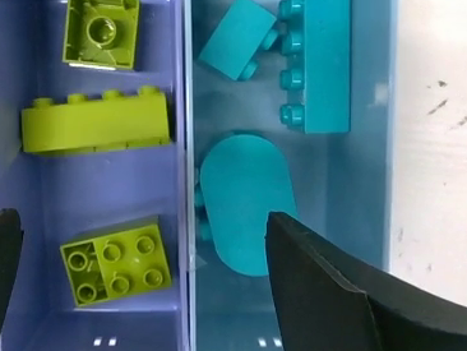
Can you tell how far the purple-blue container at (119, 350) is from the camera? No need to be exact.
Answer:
22 cm.
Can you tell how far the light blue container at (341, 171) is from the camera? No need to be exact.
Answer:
23 cm.
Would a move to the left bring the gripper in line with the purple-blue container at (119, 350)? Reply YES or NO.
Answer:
YES.
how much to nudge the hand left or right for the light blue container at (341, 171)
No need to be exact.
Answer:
Right 9 cm.
